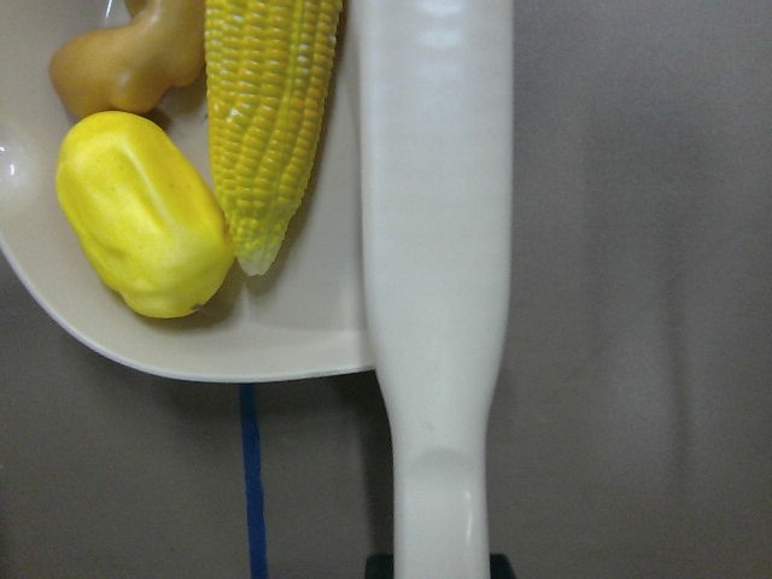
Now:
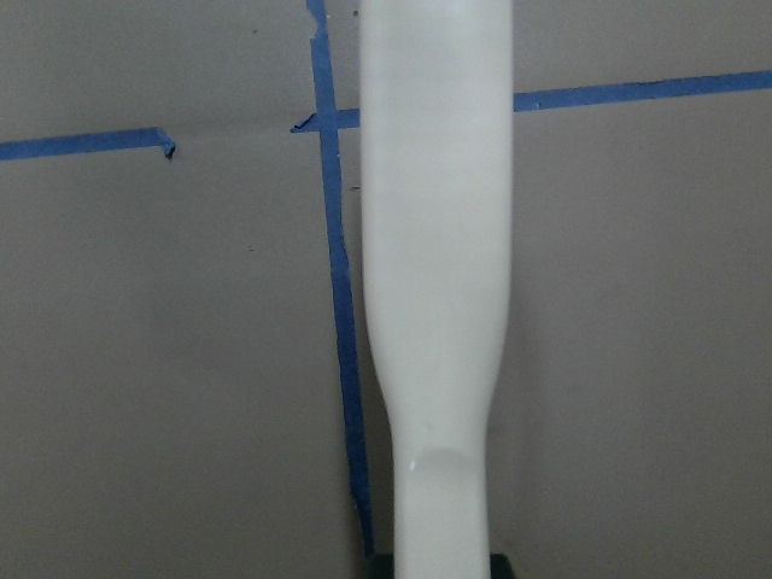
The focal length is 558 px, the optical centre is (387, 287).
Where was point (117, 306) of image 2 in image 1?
out of view
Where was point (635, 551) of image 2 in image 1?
out of view
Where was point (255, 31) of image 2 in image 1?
out of view
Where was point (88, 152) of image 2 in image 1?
out of view
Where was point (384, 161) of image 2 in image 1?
moved
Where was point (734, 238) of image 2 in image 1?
out of view
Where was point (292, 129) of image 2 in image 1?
out of view
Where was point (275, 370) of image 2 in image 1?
out of view
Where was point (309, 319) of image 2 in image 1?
out of view
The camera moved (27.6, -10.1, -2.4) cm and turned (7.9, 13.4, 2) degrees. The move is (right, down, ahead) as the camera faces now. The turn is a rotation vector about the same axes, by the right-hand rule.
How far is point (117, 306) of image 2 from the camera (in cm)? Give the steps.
Match in image 1: out of view, so can't triangulate
Depth ≈ 29.3 cm
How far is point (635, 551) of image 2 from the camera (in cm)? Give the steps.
Match in image 1: out of view, so can't triangulate
Depth ≈ 28.8 cm
